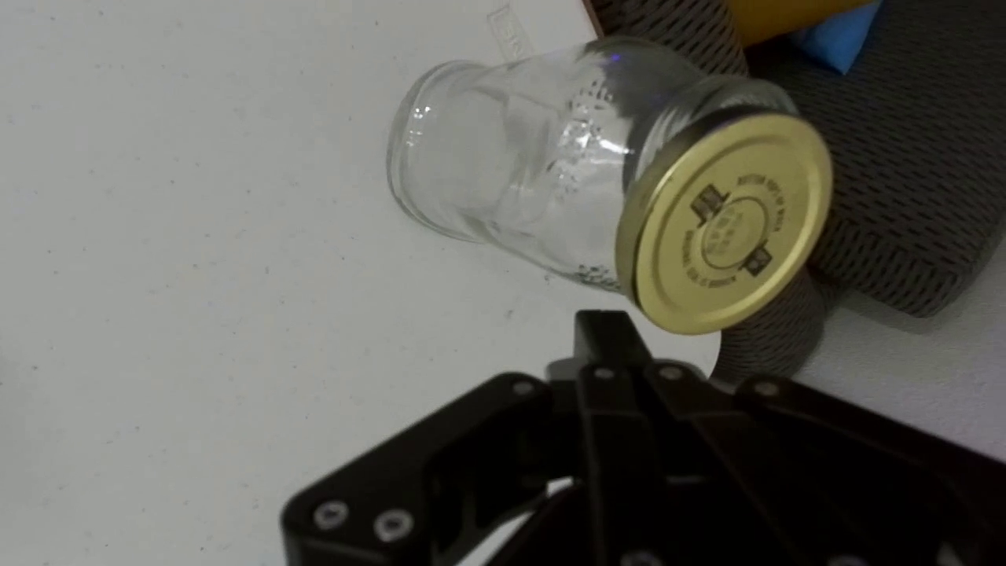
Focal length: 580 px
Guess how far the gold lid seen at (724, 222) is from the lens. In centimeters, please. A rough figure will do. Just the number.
15
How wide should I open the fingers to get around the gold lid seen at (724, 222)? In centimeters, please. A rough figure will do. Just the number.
7
